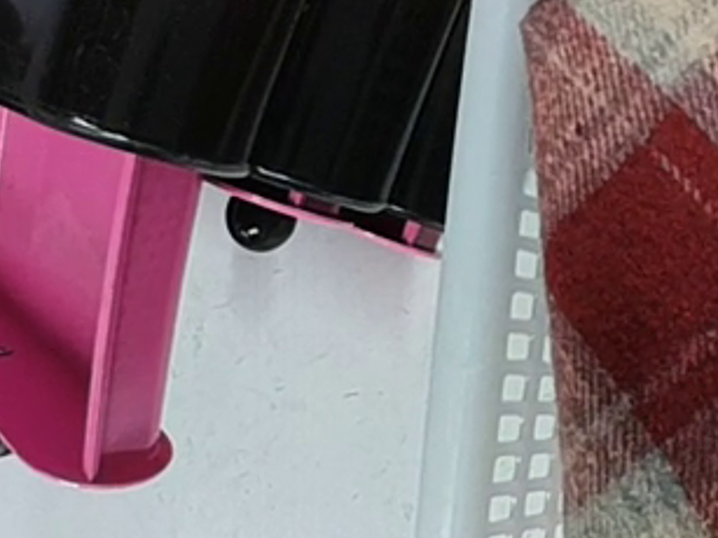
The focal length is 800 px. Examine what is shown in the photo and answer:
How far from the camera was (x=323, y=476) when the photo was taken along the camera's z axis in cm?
34.8

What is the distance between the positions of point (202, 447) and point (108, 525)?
0.343 ft

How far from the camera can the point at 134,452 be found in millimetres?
224

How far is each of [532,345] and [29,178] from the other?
200mm

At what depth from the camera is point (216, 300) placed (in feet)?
1.32

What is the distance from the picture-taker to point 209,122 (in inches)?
7.30

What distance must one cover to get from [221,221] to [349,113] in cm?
20.0

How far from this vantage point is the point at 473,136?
193 mm

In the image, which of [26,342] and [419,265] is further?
[419,265]

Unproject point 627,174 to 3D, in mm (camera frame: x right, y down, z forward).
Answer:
(53, -20, 154)

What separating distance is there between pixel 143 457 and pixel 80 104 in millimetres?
106

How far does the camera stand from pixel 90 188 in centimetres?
25.8

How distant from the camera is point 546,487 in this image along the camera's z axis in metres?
0.20

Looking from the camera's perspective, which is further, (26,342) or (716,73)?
(26,342)

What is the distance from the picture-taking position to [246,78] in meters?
0.19

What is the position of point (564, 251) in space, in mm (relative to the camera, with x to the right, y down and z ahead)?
(43, -4, 164)

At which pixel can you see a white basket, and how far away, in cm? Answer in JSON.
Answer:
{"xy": [485, 394], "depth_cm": 19.0}

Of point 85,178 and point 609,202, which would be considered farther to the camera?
point 85,178
